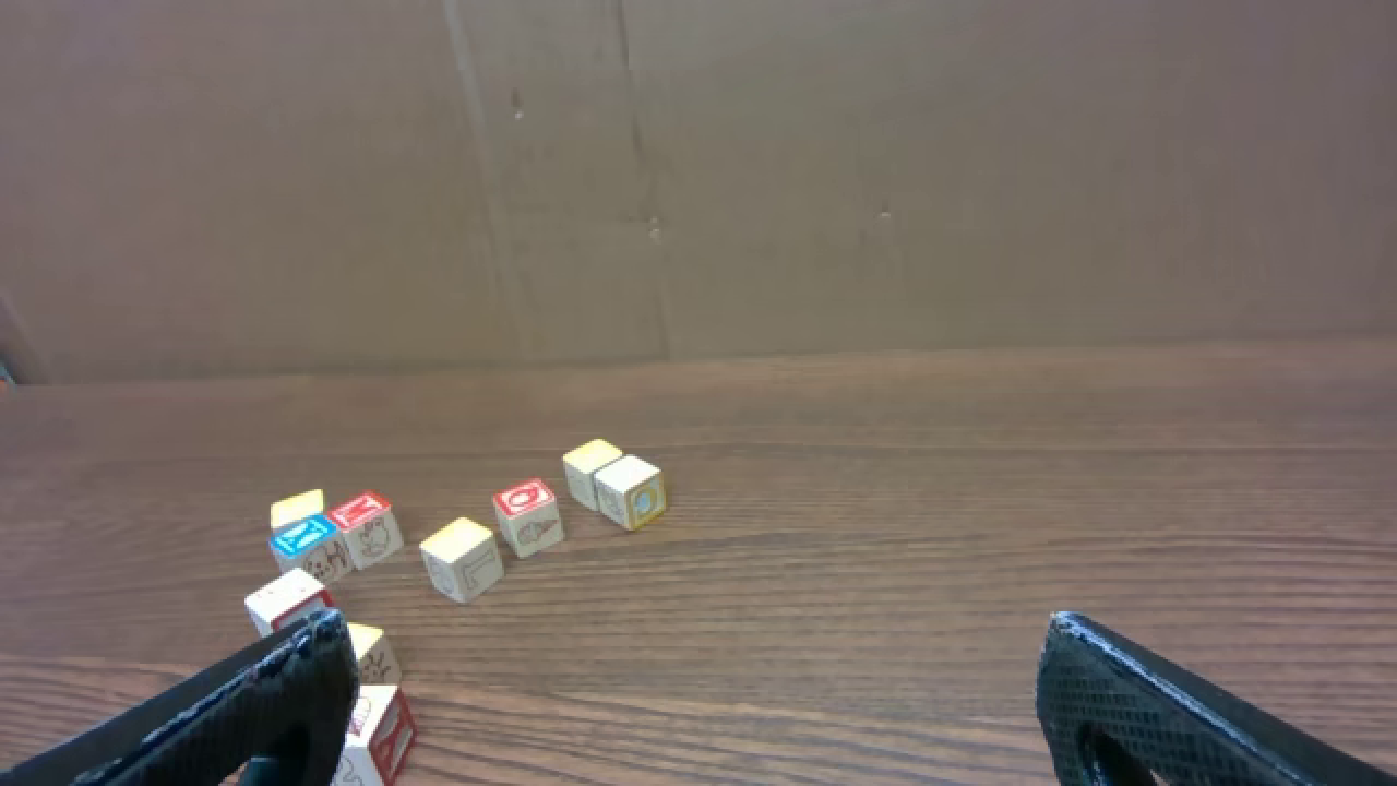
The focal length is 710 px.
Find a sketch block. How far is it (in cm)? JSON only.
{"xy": [459, 549], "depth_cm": 38.2}
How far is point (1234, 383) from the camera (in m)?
0.493
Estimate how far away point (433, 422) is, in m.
0.602
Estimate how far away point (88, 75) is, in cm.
66.0
